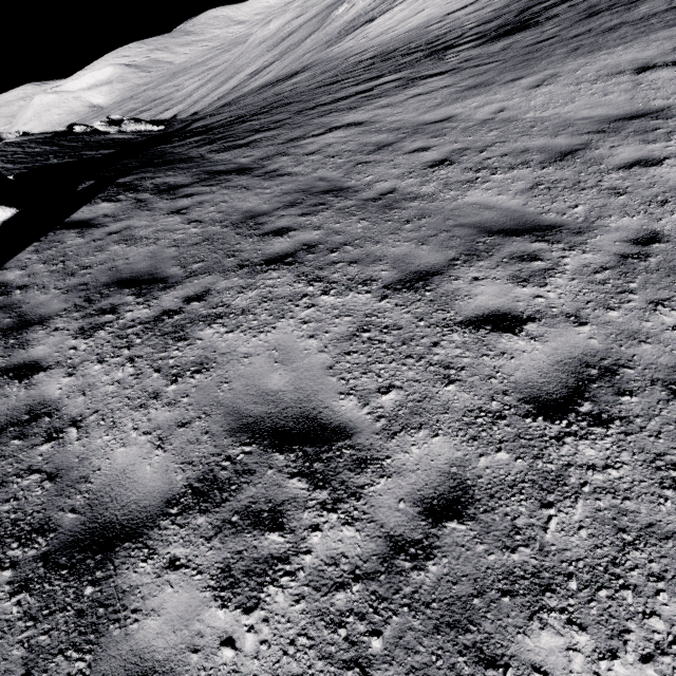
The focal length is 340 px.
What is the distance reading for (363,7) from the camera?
36.0 m

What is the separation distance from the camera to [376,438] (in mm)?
2969

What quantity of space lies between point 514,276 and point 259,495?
12.1ft

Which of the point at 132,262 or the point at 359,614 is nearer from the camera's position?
the point at 359,614

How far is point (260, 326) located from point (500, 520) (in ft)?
10.3

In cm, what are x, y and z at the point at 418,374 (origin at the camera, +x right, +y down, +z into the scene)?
(80, 36, 335)

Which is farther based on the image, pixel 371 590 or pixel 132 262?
pixel 132 262

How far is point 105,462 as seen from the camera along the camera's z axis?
3.27 m

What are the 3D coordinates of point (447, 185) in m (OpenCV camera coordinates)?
(2.03, -2.83, 6.27)

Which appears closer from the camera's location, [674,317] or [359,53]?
[674,317]

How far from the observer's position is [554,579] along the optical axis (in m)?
2.11

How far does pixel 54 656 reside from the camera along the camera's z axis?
2260 millimetres

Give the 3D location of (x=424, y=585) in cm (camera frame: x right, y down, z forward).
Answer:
(56, 162, 221)

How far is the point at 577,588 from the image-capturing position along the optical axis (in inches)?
80.9

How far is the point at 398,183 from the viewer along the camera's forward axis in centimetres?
685

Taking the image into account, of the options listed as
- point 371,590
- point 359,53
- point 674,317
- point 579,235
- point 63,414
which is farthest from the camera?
point 359,53

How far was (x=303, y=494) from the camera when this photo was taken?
2.75 metres

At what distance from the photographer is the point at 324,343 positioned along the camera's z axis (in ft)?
12.6

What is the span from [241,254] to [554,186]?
516 cm

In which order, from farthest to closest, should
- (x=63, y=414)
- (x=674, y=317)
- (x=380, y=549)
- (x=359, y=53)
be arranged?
(x=359, y=53) > (x=63, y=414) > (x=674, y=317) > (x=380, y=549)

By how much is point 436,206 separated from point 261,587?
5.72 m

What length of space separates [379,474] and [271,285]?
9.90 feet

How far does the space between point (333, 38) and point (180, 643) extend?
4482 cm
